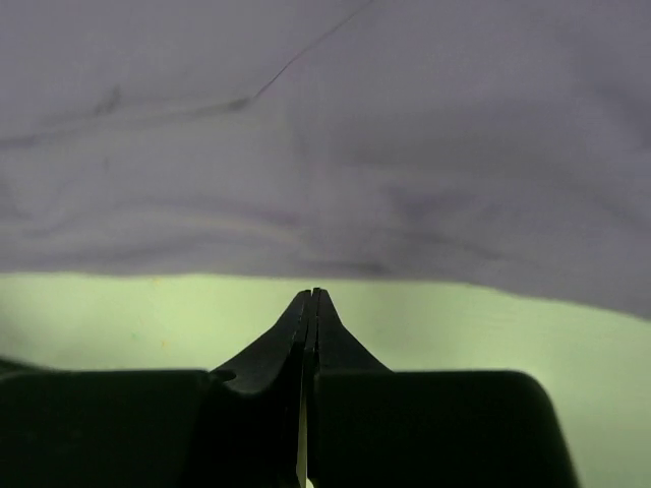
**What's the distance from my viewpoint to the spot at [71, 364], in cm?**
42 centimeters

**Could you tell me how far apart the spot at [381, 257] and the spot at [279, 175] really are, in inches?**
3 inches

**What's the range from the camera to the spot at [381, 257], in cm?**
23 centimeters

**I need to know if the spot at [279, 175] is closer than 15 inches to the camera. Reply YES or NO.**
YES

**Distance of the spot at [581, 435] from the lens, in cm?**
24 centimeters

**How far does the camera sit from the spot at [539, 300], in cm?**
21 centimeters

